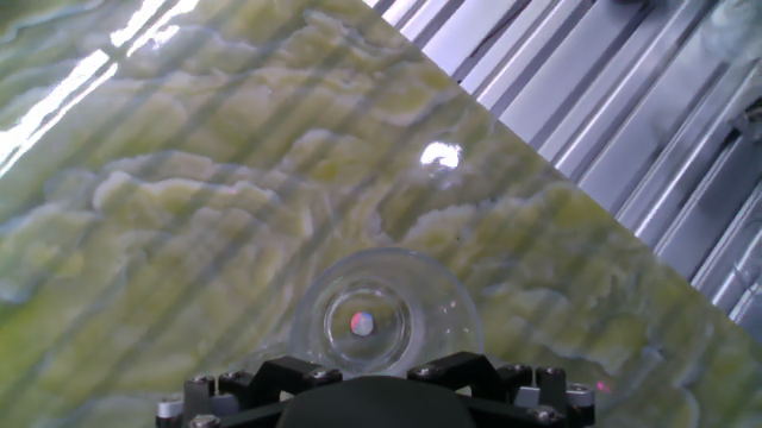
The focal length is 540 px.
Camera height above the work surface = 384 millimeters
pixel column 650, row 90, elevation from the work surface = 0 millimeters
